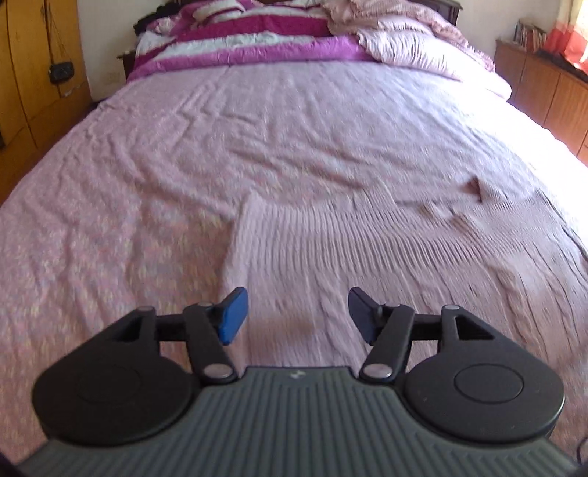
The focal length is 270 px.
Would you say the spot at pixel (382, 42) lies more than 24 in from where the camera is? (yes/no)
yes

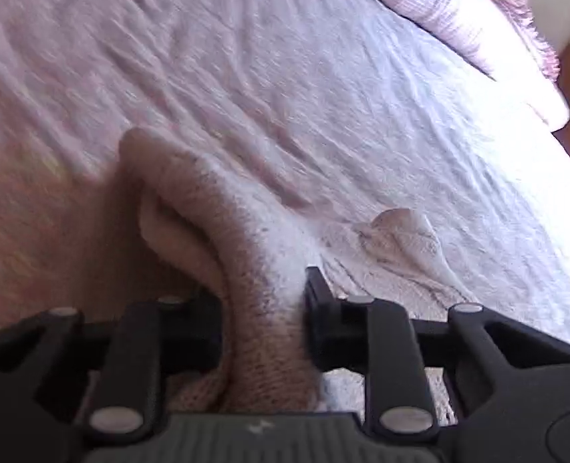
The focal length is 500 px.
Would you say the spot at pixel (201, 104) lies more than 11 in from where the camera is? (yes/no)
yes

